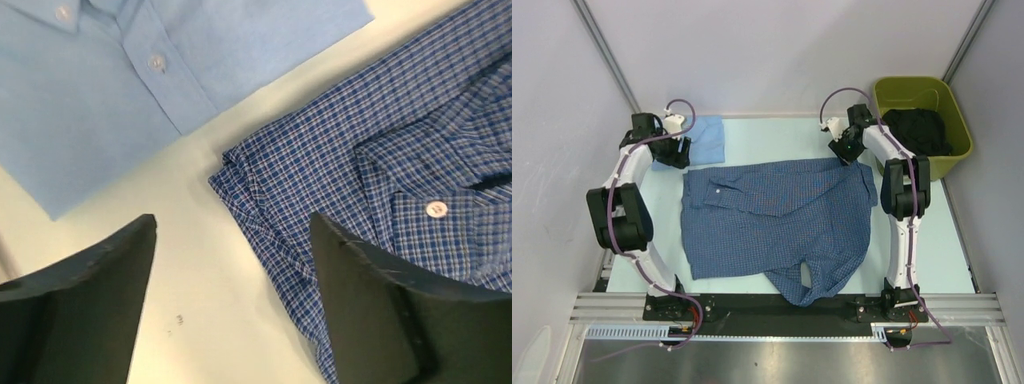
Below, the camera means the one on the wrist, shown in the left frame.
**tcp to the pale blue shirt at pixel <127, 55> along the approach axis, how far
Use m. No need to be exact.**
0.12 metres

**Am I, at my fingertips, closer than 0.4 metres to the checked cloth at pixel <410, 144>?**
Yes

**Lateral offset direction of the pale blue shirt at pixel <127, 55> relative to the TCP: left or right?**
Left

